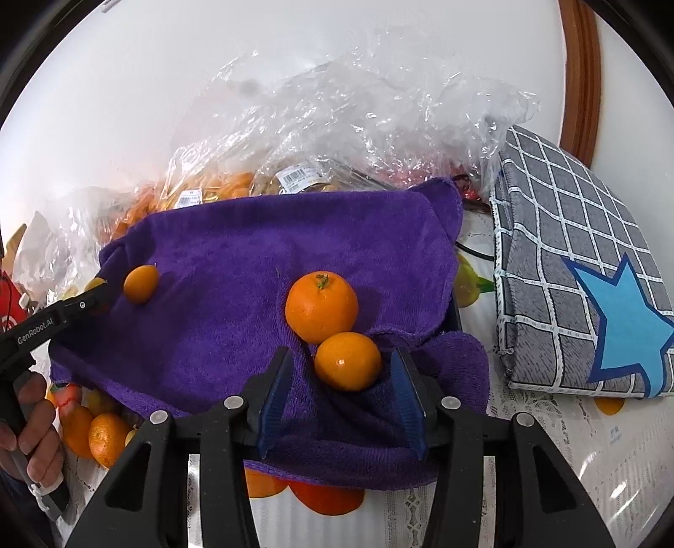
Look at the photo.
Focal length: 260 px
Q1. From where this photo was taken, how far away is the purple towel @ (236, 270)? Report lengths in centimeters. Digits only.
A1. 21.0

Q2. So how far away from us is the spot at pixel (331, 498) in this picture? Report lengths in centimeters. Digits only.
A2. 9.6

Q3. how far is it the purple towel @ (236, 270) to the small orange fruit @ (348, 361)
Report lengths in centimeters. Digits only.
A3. 14.0

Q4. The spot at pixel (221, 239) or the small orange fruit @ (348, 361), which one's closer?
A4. small orange fruit @ (348, 361)

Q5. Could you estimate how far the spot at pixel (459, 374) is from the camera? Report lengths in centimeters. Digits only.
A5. 10.4

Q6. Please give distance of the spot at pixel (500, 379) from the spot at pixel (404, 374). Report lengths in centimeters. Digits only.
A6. 8.3

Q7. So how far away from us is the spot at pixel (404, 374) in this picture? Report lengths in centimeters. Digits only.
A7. 9.2

